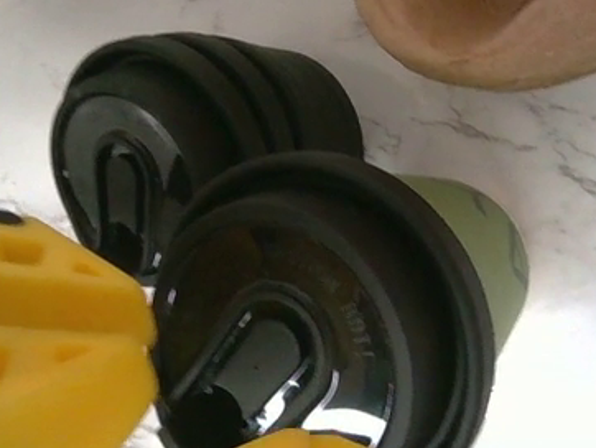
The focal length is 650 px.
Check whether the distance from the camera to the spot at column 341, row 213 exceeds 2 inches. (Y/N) Y
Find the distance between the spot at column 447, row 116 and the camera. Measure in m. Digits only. 0.238
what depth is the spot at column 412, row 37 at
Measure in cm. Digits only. 17.0
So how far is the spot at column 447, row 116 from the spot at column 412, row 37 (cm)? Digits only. 7.4
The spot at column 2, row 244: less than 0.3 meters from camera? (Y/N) Y
